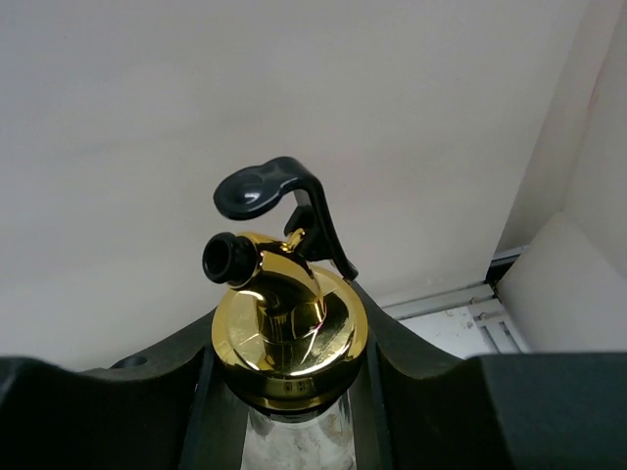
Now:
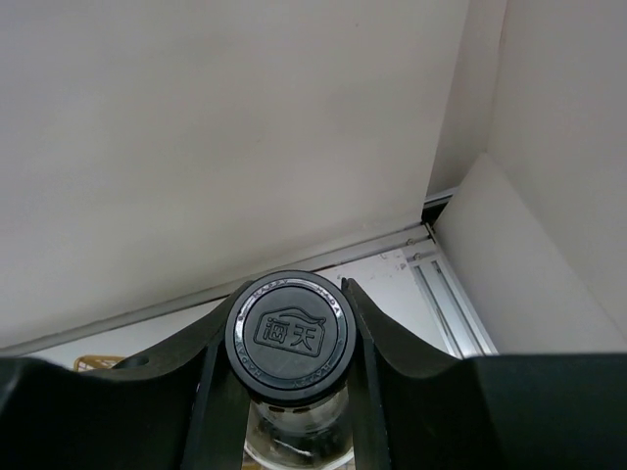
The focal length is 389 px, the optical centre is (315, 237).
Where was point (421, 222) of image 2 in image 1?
[485, 281]
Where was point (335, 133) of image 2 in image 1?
[418, 183]
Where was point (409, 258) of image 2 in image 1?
[475, 317]
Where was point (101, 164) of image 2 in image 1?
[195, 200]
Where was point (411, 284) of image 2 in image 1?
[480, 344]
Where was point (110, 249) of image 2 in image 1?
[182, 286]
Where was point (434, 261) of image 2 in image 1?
[502, 322]
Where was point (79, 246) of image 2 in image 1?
[154, 281]
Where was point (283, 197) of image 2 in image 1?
[357, 245]
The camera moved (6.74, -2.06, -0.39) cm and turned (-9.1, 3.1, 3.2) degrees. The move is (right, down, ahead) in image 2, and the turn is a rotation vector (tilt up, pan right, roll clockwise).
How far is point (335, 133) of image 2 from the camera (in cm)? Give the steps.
Same point in image 1: (418, 183)
Lens distortion: small
Without the rotation = (418, 183) rotated by (9.1, -3.1, -3.2) degrees = (394, 114)
Parallax in x = 394 − 335 = 59 px
Pixels from centre = 394 − 315 = 79 px
Depth = (focal length × move right − pixels from centre × move ahead) ÷ parallax = (389 × 6.74 − 79 × (-0.39)) ÷ 59 = (2621.86 − (-30.81)) ÷ 59 = 2652.67 ÷ 59 = 45.0 cm
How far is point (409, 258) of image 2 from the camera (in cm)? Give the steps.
Same point in image 1: (475, 317)
Lens distortion: small
Without the rotation = (475, 317) rotated by (9.1, -3.1, -3.2) degrees = (451, 245)
Parallax in x = 451 − 409 = 42 px
Pixels from centre = 451 − 315 = 136 px
Depth = (focal length × move right − pixels from centre × move ahead) ÷ parallax = (389 × 6.74 − 136 × (-0.39)) ÷ 42 = (2621.86 − (-53.04)) ÷ 42 = 2674.9 ÷ 42 = 63.7 cm
